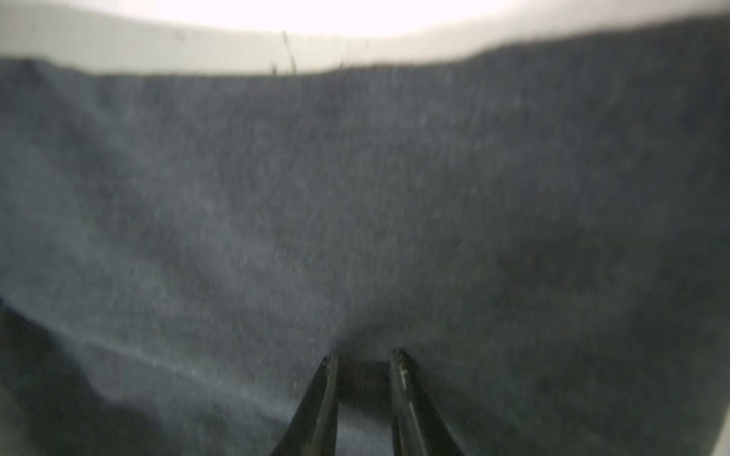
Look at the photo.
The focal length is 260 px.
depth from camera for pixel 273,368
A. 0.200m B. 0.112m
B
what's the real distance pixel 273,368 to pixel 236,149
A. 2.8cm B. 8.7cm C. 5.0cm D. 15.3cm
B
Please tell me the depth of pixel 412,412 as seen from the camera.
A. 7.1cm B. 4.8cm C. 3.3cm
A
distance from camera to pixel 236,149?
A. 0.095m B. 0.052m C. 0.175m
A
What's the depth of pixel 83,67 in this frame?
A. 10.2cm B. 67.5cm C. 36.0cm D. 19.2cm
A
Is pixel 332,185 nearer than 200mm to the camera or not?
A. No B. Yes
B
